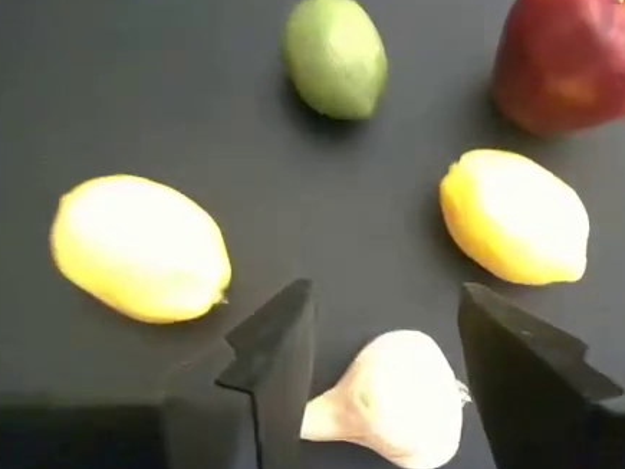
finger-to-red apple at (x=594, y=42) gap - 0.143m
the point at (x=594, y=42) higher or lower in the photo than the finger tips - higher
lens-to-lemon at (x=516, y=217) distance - 0.185m
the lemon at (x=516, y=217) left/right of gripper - right
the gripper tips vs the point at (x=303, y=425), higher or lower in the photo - higher
